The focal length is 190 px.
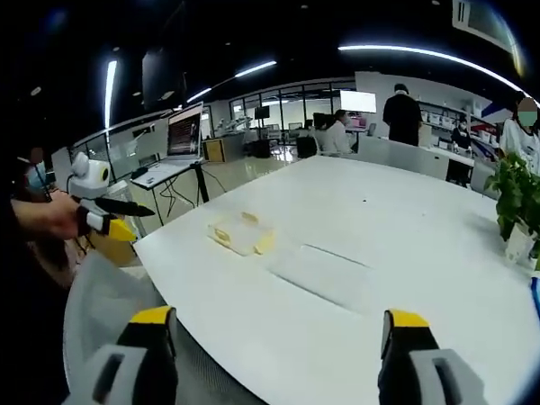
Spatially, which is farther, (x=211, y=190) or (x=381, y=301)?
(x=211, y=190)

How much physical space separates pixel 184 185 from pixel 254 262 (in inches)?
136.12

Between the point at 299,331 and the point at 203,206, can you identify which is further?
the point at 203,206

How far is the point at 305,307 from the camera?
26.4 centimetres

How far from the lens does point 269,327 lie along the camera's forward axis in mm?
238

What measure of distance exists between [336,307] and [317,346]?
0.252ft

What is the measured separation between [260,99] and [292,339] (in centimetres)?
608.7

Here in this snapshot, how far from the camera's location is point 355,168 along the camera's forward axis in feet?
3.08

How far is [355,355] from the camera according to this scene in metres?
0.17

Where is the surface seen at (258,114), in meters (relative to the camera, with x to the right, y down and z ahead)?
(-0.275, -2.084, 4.155)

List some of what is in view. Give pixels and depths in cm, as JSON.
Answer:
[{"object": "lid", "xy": [323, 275], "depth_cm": 32.1}, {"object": "table", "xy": [393, 223], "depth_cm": 43.9}, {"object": "laptop", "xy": [173, 147], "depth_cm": 82.7}, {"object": "container", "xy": [242, 235], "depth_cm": 47.0}]

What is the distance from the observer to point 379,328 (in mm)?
199

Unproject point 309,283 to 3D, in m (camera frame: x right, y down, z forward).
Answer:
(0.069, 0.143, 0.309)

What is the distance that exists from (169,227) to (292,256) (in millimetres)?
423

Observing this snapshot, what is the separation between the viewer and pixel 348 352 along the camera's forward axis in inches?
7.02

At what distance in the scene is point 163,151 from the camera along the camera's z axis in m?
5.07

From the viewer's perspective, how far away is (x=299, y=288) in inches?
11.91

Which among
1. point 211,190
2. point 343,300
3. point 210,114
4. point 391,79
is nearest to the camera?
point 343,300
